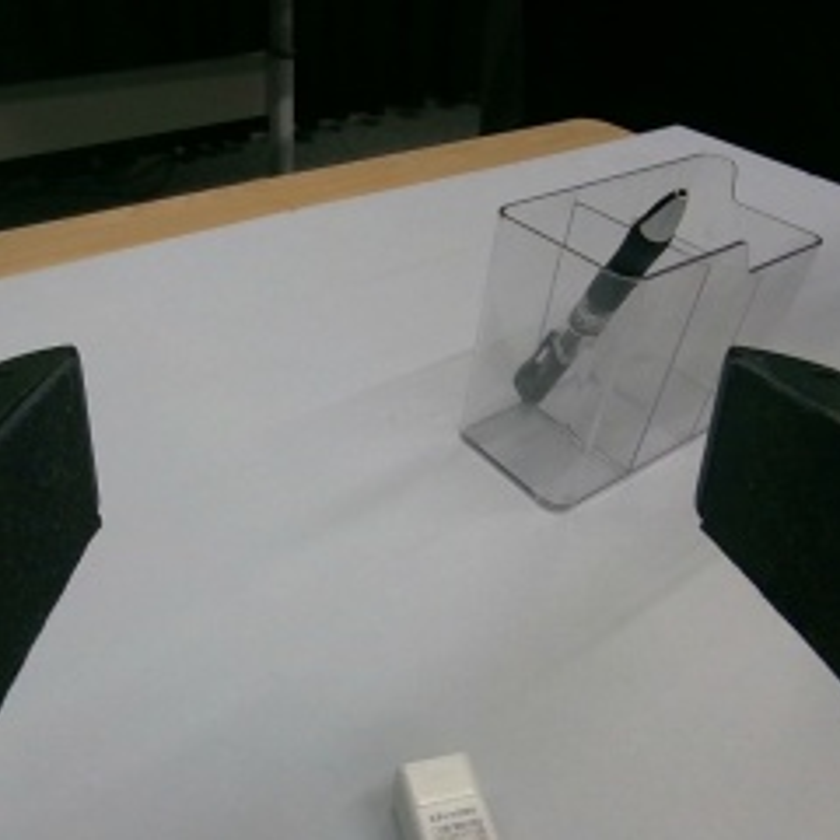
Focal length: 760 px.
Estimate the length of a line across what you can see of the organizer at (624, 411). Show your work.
Real size: about 16.2 cm
Edge pixels: (503, 470), (713, 155)
Apparent size = sqrt((713 - 503)^2 + (470 - 155)^2) = 379 px
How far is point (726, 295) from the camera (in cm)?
26.8
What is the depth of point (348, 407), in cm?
34.1
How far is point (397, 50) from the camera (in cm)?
262.7
